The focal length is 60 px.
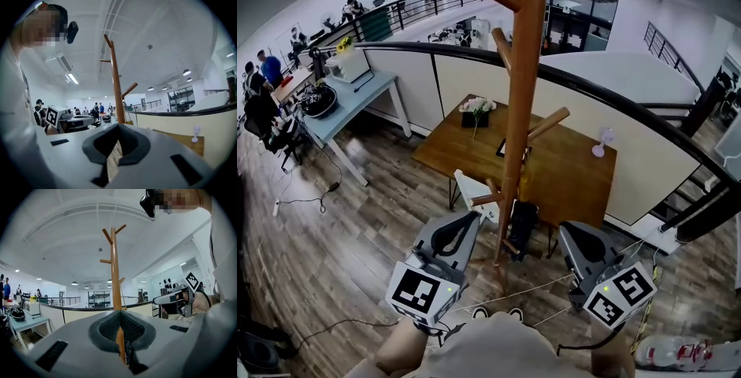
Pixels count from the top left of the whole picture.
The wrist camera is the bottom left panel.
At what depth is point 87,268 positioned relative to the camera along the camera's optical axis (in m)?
4.11

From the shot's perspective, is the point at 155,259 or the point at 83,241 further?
the point at 83,241

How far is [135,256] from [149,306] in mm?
2473

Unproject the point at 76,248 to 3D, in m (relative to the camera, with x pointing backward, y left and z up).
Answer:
(-2.212, 2.188, 1.770)

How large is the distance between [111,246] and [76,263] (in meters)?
4.44

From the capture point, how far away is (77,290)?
6055mm

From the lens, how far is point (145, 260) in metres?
2.00

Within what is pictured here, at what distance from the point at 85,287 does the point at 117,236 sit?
635.7 cm

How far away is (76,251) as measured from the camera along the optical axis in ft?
7.73

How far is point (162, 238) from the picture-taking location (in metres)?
1.11

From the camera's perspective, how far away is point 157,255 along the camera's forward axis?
1430 mm

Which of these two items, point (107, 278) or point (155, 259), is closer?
point (155, 259)

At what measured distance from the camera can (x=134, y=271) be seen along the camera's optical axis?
2.85 metres

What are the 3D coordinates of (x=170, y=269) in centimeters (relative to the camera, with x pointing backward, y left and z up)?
(-255.3, -296.2, 76.5)

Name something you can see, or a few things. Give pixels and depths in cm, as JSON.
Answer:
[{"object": "rack", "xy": [115, 274], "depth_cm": 22.2}]

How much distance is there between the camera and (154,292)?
3803 mm

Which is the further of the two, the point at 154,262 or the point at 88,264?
the point at 88,264

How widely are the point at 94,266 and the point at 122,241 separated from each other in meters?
2.74
